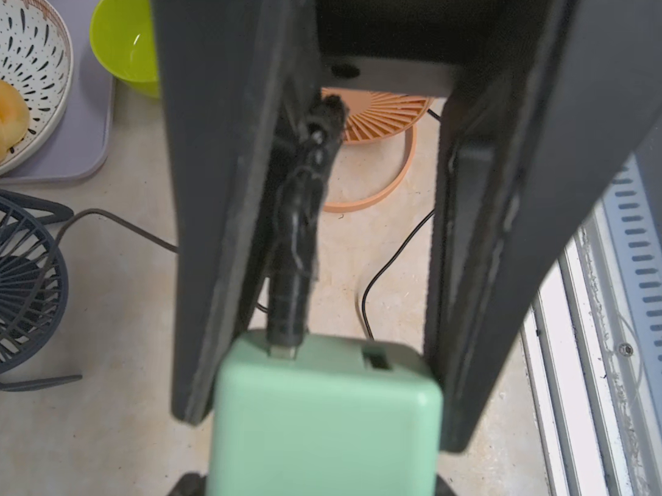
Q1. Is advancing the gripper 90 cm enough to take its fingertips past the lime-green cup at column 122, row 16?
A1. Yes.

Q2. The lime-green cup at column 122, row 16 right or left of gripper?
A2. Left.

